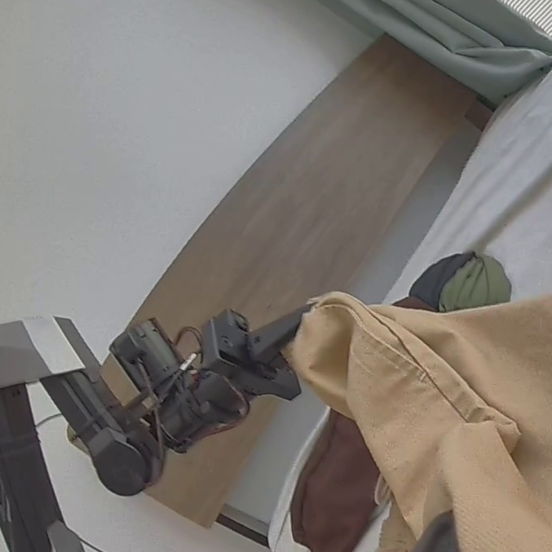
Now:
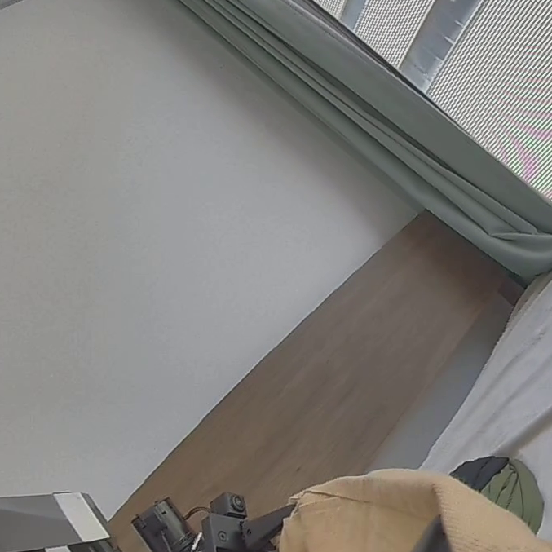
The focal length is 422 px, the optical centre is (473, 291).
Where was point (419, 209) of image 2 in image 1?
[378, 34]
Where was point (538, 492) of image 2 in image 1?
[505, 277]
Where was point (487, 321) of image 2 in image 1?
[455, 145]
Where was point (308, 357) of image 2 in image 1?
[269, 192]
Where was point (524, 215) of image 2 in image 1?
[490, 30]
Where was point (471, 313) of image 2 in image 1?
[438, 137]
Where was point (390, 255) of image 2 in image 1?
[349, 82]
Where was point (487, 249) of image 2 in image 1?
[452, 69]
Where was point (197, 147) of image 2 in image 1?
[133, 0]
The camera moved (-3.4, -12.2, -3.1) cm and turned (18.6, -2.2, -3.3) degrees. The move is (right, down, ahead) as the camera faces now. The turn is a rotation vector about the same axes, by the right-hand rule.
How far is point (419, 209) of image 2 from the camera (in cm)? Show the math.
Match in image 1: (378, 34)
Lens distortion: too large to triangulate
Estimated depth ≈ 154.8 cm
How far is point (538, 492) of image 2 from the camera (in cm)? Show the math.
Match in image 1: (505, 277)
Lens distortion: too large to triangulate
Estimated depth ≈ 56.0 cm
